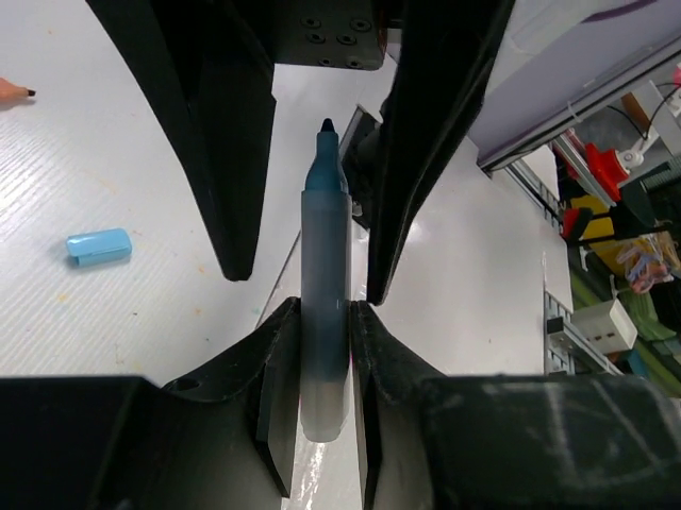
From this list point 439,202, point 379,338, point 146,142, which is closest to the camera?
point 379,338

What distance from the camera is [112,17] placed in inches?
3.49

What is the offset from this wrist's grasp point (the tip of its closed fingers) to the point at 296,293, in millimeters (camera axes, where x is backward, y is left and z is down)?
(-275, 42, 17)

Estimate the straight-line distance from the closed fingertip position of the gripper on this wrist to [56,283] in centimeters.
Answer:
24.4

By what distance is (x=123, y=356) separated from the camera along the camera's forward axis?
11.95 inches

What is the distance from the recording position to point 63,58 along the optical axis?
0.356m

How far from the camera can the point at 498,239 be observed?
0.767 meters

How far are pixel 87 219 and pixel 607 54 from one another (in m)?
0.748

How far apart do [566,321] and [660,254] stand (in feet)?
11.238

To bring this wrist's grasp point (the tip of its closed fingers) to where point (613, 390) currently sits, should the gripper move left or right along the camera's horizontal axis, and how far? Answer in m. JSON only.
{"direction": "right", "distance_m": 0.028}

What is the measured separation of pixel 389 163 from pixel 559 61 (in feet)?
2.413

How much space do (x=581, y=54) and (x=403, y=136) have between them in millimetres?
736

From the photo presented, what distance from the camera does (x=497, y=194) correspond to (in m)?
0.834

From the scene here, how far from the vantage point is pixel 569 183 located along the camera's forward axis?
140.9 cm

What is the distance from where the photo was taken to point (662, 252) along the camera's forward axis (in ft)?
11.257

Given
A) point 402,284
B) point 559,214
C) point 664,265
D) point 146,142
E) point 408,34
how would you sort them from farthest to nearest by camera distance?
point 664,265 → point 559,214 → point 402,284 → point 146,142 → point 408,34

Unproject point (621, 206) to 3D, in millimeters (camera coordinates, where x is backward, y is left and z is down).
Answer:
(-1868, -1261, -246)

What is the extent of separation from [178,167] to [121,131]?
0.055 metres

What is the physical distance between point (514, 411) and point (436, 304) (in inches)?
21.86

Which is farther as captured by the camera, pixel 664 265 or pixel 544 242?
pixel 664 265

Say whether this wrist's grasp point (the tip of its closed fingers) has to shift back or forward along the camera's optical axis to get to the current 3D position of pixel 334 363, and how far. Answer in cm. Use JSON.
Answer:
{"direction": "back", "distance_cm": 2.2}

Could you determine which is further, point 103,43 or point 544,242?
point 544,242

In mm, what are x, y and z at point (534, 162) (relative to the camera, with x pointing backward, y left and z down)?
(-1061, -490, -254)

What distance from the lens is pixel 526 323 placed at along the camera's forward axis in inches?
28.41

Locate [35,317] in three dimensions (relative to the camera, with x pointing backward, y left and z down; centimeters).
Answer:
(-27.7, 20.7, 3.8)

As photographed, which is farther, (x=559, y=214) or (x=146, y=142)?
(x=559, y=214)

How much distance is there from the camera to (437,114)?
0.088m
